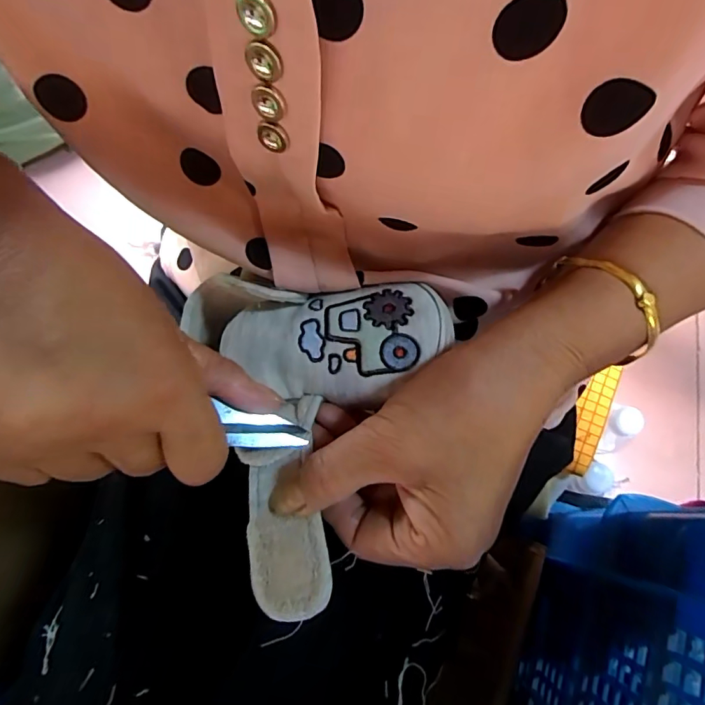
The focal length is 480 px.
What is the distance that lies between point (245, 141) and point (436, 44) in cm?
7.9

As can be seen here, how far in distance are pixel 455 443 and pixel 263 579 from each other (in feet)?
0.323

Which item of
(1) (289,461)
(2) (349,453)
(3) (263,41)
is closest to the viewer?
(3) (263,41)

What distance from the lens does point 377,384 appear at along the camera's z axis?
217mm

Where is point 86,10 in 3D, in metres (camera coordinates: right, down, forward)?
(-0.090, -0.115, 0.162)

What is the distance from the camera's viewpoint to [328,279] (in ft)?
0.752

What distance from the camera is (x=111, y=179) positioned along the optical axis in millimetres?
215

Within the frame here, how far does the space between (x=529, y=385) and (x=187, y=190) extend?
172mm

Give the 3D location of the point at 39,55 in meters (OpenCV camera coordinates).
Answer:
(-0.118, -0.112, 0.181)

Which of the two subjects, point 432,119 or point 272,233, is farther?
point 272,233

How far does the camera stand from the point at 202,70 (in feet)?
0.560

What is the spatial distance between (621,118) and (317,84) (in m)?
0.091

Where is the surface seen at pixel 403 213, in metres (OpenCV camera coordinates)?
(0.021, -0.058, 0.201)

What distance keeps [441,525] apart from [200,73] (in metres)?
0.184

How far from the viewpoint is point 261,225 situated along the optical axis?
0.231m

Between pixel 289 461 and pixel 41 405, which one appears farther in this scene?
pixel 289 461

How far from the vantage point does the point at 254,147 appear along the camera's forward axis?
18.1 cm

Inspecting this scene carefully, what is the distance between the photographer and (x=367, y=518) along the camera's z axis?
19.6 cm

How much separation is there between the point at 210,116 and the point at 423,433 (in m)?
0.145

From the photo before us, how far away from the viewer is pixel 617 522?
1.130 feet

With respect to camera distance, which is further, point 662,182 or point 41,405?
point 662,182

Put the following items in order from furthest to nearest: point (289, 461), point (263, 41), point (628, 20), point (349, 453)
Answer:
point (289, 461) → point (349, 453) → point (263, 41) → point (628, 20)

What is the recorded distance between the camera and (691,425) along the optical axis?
0.724 m
